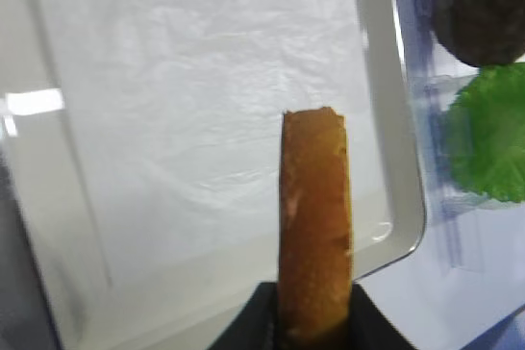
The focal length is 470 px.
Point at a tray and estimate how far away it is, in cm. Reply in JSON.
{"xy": [141, 110], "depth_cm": 26.4}
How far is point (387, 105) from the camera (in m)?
0.350
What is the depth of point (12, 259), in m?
0.235
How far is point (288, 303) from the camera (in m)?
0.098
